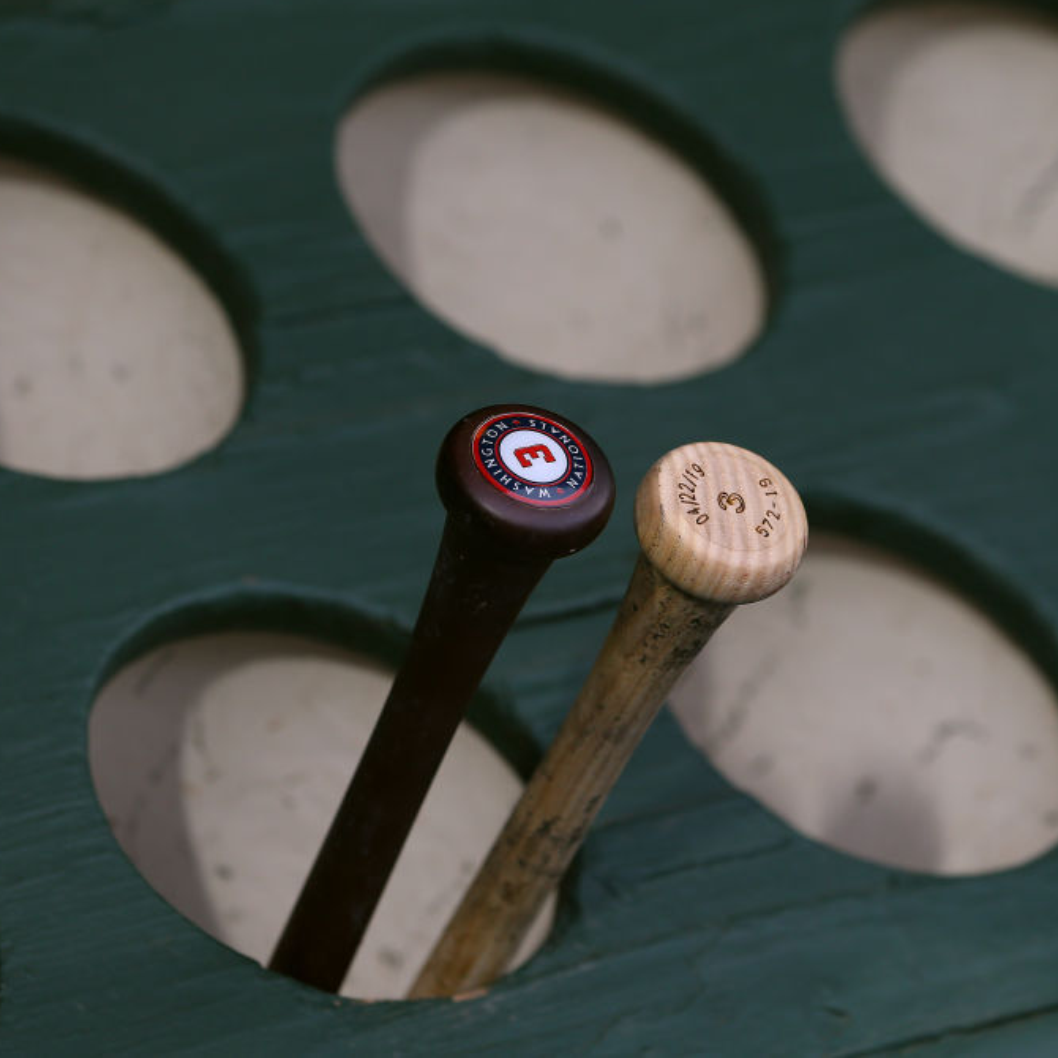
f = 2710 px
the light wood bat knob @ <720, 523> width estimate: 5 cm.
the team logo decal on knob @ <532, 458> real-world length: 4 cm.
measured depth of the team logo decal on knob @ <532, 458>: 76 cm.
